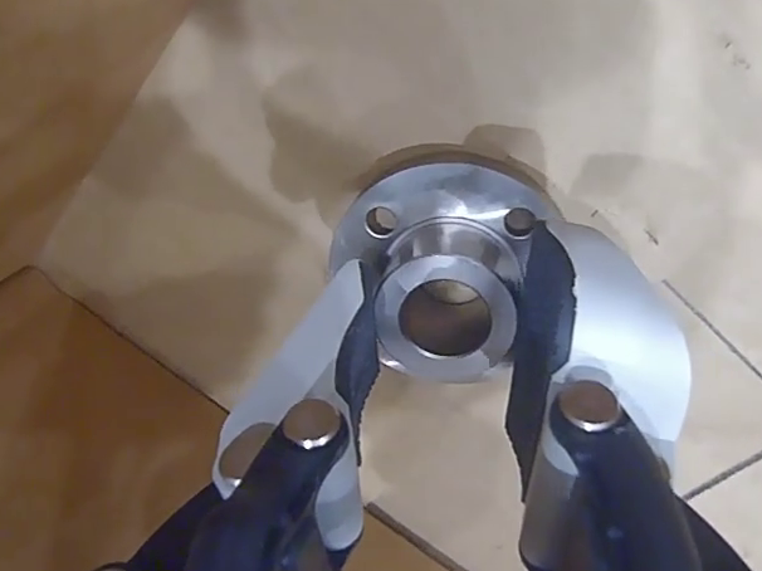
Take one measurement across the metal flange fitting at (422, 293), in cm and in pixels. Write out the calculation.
Physical size ~ 4.4 cm
Endpoints: (398, 370), (464, 162)
Size in the image = sqrt((464 - 398)**2 + (370 - 162)**2) = 218 px
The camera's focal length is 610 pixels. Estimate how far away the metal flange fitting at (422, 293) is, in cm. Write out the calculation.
Depth = focal length * physical size / size in the image = 610 * 4.4 / 218 = 12.3 cm
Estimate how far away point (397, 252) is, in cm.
12.1
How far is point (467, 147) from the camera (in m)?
0.127
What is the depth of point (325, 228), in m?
0.139
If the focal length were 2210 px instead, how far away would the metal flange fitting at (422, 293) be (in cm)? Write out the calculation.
Depth = focal length * physical size / size in the image = 2210 * 4.4 / 218 = 44.6 cm
